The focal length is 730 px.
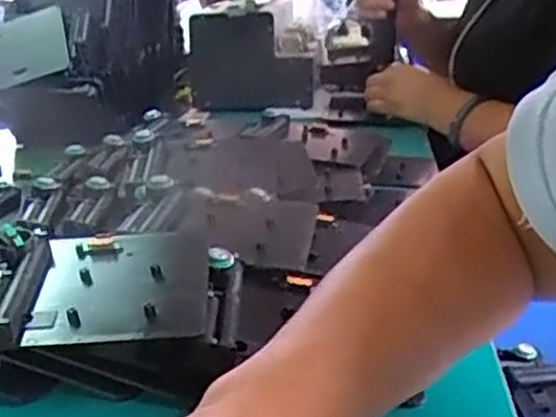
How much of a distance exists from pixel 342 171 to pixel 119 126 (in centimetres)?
47.3

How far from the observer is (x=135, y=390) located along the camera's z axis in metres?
0.397

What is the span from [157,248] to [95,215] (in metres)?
0.131

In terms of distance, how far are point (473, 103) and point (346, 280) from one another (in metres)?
0.716

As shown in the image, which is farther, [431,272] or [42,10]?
[42,10]

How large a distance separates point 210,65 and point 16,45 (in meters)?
0.285

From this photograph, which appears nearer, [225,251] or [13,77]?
[225,251]

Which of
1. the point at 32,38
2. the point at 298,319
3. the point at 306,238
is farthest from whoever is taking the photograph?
the point at 32,38

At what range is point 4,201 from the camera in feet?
2.002

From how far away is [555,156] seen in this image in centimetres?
29.7

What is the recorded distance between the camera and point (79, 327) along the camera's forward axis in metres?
0.389

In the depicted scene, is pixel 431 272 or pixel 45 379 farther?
pixel 45 379

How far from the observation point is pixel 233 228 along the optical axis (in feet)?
1.699

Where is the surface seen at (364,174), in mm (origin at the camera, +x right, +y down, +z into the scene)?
(83, -34, 735)

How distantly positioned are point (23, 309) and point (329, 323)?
0.617ft

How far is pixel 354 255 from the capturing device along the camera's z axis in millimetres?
347

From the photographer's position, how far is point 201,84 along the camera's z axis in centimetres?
110.0

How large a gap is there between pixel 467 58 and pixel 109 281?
2.420ft

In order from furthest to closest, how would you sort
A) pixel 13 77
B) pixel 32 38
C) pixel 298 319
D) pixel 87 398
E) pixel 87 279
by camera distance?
pixel 32 38, pixel 13 77, pixel 87 279, pixel 87 398, pixel 298 319

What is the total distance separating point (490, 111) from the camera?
37.62 inches

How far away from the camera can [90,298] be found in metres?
0.411

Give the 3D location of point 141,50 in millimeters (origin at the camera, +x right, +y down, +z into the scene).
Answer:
(-210, -243, 1117)

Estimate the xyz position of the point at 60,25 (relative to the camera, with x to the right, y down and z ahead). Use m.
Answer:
(-0.294, -0.247, 0.969)
